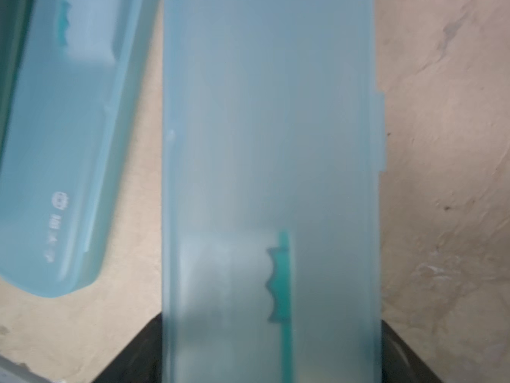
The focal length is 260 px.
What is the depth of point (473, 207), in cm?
11.8
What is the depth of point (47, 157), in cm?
15.0
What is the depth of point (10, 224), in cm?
15.4
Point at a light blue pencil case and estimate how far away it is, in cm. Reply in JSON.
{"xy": [94, 8], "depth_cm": 14.8}
